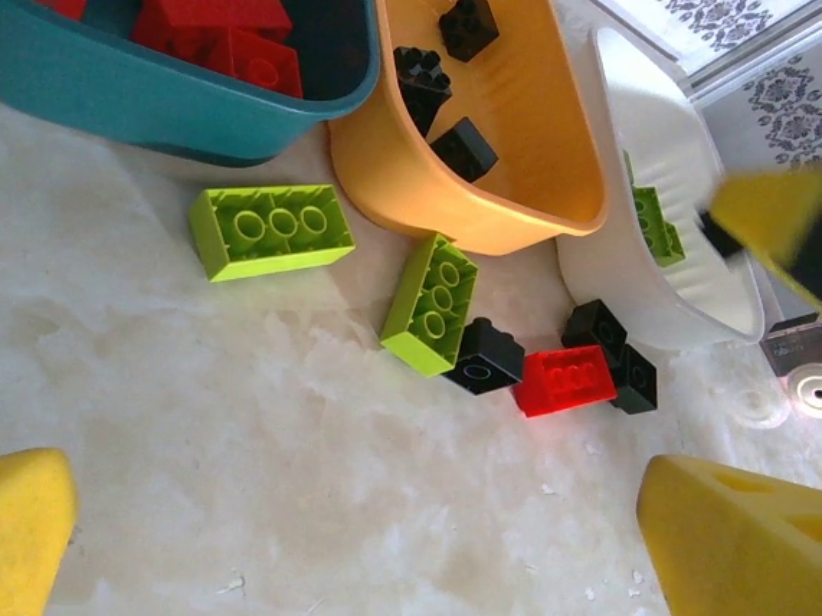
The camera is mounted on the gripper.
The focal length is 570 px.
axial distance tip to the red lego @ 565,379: 18 centimetres.
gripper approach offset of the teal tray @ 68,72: 12 centimetres.
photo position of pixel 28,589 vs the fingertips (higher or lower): Lower.
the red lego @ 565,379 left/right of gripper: Right.
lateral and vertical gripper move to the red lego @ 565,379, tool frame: Right 11 centimetres / down 11 centimetres.
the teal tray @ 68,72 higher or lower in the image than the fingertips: Higher.
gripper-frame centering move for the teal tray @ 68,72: Left 9 centimetres / up 5 centimetres.
